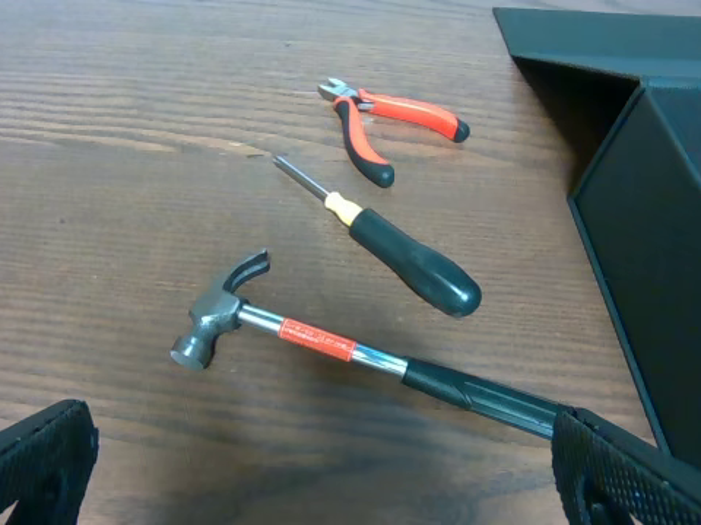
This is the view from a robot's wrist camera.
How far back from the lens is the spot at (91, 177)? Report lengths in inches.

10.8 in

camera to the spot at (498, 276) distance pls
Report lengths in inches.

10.0 in

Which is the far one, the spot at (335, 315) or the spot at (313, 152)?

The spot at (313, 152)

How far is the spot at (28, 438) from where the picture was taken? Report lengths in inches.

2.8 in

